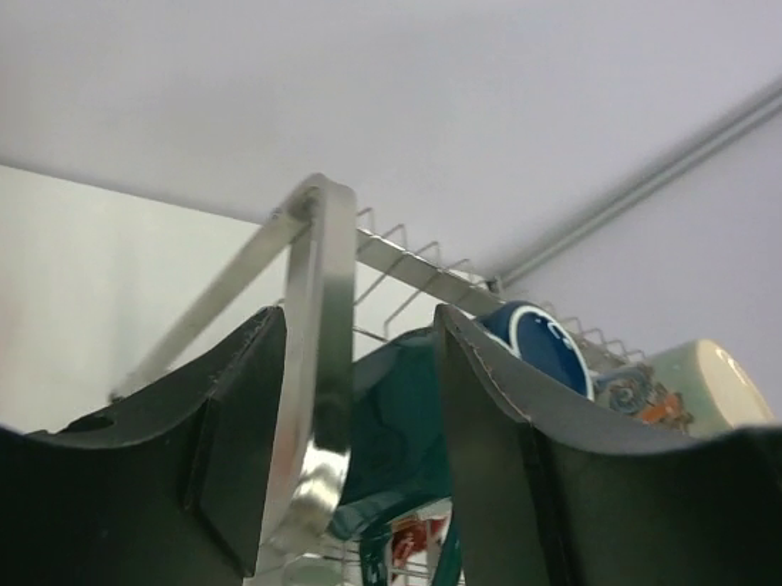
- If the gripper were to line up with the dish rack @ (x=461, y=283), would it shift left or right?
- The answer is right.
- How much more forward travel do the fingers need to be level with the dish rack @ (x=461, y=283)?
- Approximately 16 cm.
